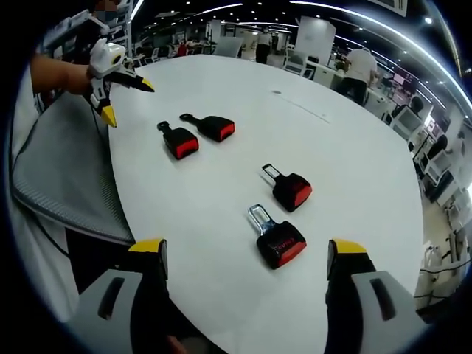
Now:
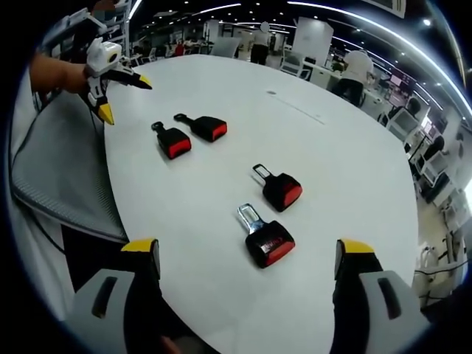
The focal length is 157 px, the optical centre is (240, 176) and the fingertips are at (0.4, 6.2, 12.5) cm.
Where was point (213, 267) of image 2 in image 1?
[223, 268]
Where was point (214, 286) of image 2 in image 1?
[224, 287]
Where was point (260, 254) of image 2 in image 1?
[272, 255]
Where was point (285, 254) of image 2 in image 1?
[296, 255]
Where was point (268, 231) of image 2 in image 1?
[280, 232]
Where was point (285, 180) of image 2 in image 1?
[295, 180]
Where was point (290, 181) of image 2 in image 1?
[300, 181]
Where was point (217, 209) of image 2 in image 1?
[227, 210]
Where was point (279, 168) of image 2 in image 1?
[288, 168]
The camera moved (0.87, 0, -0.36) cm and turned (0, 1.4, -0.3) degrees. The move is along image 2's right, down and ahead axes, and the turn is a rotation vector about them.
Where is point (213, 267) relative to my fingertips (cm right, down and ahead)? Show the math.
In image 1: (223, 268)
Lens distortion: too large to triangulate
Depth by eye: about 17.0 cm
Right of the camera: about -3.3 cm
Down from the camera: about 11.4 cm
From the fingertips = (right, down, depth) - fingertips = (-3.3, 11.4, 17.0) - (0.4, 6.2, 12.5) = (-3.7, 5.2, 4.5) cm
If I closed now, would that point be between the fingertips? no
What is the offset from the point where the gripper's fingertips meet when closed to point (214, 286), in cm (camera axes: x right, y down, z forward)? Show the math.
In image 1: (224, 287)
Lens distortion: too large to triangulate
Depth by eye: about 15.4 cm
Right of the camera: about -3.1 cm
Down from the camera: about 13.4 cm
From the fingertips = (right, down, depth) - fingertips = (-3.1, 13.4, 15.4) - (0.4, 6.2, 12.5) = (-3.5, 7.2, 2.9) cm
If I closed now, would that point be between the fingertips? no
